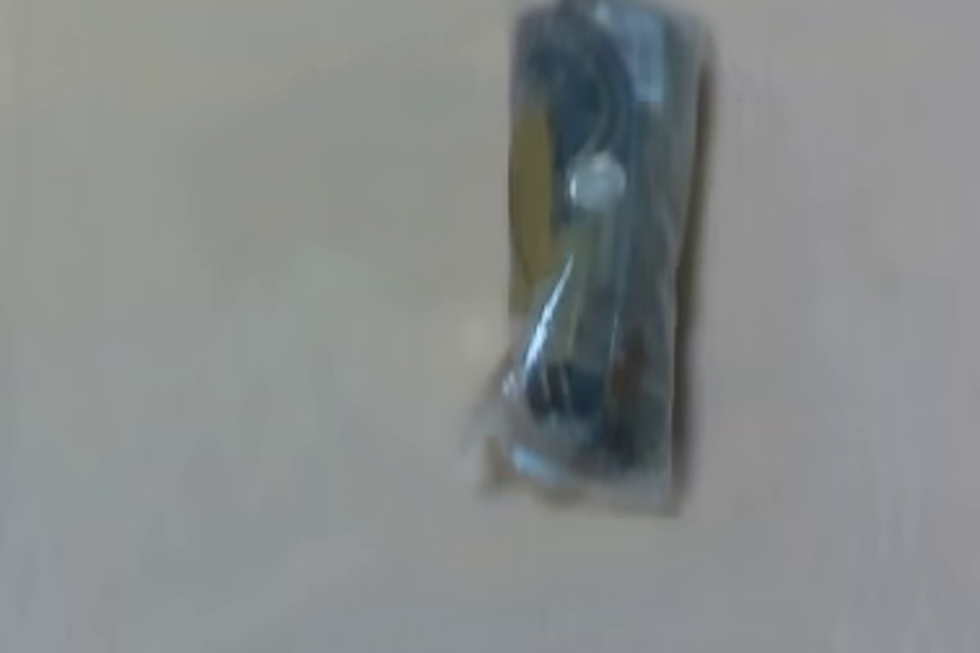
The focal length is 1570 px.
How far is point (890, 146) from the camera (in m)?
0.39
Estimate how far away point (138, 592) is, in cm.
35.5
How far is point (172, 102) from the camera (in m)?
0.41
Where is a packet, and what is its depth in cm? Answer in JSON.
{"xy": [600, 237], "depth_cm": 34.6}
